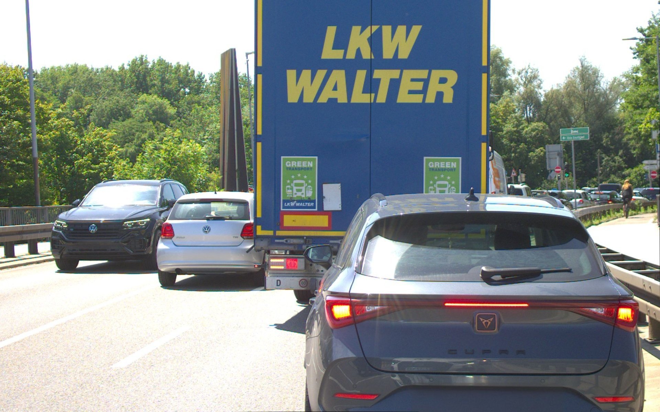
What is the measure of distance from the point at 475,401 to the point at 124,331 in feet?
25.0

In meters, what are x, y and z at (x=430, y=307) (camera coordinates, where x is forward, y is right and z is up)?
(5.37, 0.47, -0.48)

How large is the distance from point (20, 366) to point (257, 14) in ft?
16.0

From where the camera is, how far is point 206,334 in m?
12.2

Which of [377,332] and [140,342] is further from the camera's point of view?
[140,342]

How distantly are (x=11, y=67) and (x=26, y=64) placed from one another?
0.76 meters

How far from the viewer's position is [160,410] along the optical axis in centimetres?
800

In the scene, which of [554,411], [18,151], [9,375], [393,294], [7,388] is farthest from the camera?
[18,151]

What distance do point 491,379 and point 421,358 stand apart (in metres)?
0.33

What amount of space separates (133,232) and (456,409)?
664 inches

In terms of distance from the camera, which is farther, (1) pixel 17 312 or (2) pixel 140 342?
(1) pixel 17 312

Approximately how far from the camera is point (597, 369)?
528 cm

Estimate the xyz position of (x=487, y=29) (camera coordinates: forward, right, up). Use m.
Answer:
(12.52, 1.70, 1.83)

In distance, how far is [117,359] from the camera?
1037 cm

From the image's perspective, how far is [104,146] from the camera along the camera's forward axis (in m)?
48.3

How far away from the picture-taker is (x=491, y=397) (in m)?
5.25

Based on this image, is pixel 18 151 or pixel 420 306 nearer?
pixel 420 306

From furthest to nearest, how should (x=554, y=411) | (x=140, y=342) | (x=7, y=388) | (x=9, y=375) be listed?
(x=140, y=342) > (x=9, y=375) > (x=7, y=388) > (x=554, y=411)

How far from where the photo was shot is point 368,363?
5330mm

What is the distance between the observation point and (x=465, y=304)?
5.32 meters

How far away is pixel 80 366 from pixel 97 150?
128 ft

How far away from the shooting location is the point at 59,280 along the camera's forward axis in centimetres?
1937

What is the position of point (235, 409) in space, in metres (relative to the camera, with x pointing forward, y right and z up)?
(8.06, -0.63, -1.41)
